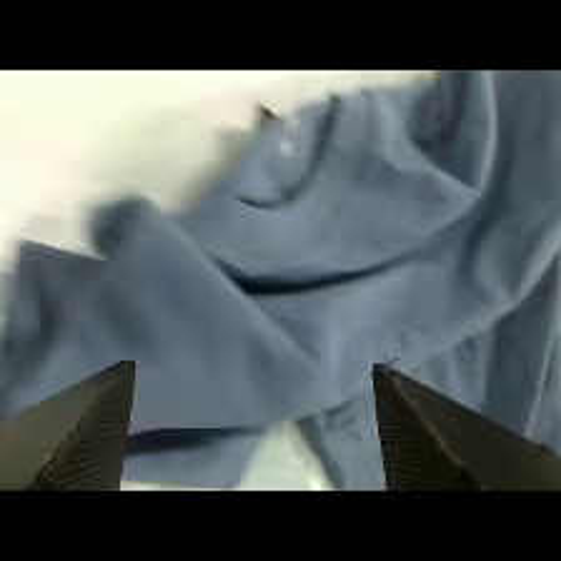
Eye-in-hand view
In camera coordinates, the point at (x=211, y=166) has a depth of 11.1 inches.
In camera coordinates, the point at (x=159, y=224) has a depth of 10.5 inches.
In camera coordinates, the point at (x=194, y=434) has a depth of 11.5 inches.
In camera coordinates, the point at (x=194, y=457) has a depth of 11.5 inches.
